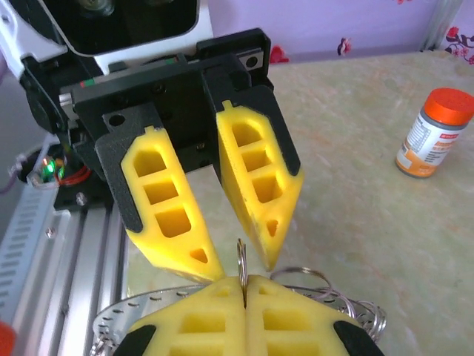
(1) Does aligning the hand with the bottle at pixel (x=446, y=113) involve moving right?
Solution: Yes
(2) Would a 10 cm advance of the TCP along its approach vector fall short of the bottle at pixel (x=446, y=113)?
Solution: Yes
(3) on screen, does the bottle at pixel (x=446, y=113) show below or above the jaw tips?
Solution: Above
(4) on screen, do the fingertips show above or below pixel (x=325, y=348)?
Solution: Above
